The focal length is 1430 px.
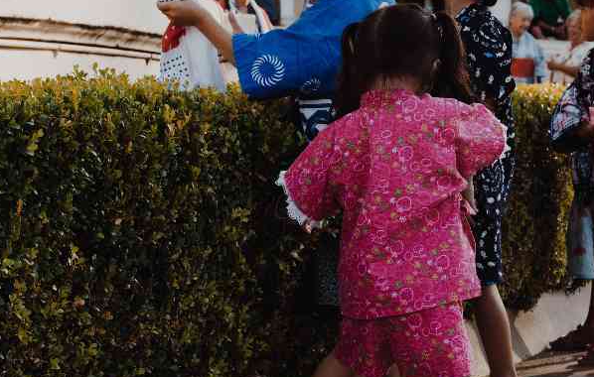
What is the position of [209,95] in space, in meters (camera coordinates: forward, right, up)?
(4.59, -0.28, 0.30)

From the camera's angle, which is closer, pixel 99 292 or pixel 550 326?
pixel 99 292

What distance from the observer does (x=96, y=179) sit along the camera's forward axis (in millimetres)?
4105

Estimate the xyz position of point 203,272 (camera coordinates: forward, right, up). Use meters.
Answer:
(4.51, -0.29, -0.26)

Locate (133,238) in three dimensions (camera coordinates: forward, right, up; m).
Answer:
(4.21, -0.48, -0.15)

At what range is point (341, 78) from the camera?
4434 mm

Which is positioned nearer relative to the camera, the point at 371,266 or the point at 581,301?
the point at 371,266

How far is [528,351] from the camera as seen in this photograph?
7125 millimetres

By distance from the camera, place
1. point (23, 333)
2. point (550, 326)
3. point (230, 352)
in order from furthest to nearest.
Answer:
point (550, 326)
point (230, 352)
point (23, 333)

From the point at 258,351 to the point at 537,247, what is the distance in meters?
2.70

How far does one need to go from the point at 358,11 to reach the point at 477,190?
3.50ft

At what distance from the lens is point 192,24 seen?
4.70 meters

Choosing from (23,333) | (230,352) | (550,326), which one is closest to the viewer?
(23,333)

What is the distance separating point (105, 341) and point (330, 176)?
81cm

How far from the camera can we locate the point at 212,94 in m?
4.61

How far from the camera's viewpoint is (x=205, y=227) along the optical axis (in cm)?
454

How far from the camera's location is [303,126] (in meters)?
4.92

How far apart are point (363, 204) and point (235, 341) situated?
83 centimetres

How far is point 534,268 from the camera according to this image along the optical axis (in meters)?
7.21

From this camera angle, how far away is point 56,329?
3964mm

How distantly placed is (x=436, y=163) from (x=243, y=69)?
841 millimetres

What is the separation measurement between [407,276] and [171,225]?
750mm

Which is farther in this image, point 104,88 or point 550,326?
point 550,326
